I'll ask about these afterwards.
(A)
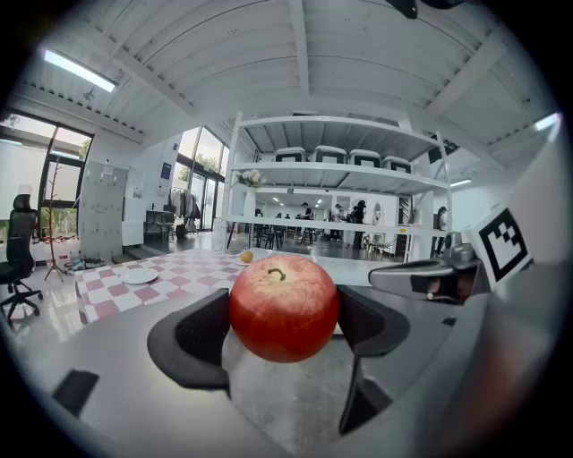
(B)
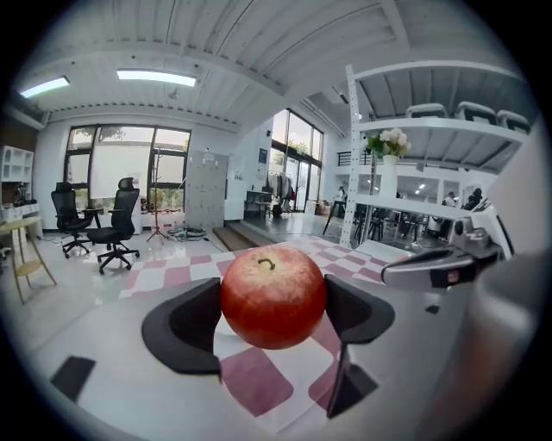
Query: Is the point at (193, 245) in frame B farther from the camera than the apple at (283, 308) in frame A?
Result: yep
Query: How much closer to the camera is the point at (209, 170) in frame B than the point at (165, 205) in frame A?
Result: 0.44 m
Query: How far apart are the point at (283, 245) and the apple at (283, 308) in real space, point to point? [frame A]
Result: 4.03 m
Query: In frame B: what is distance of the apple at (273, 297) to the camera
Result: 0.08 m
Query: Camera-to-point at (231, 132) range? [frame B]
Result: 3.14 m
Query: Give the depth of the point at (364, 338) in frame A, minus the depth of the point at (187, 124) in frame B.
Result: -2.36 m
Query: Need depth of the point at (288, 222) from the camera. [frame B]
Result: 3.68 m
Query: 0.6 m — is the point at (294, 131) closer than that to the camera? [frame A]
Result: nope
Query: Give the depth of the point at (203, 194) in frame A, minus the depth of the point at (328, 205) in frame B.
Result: -0.92 m
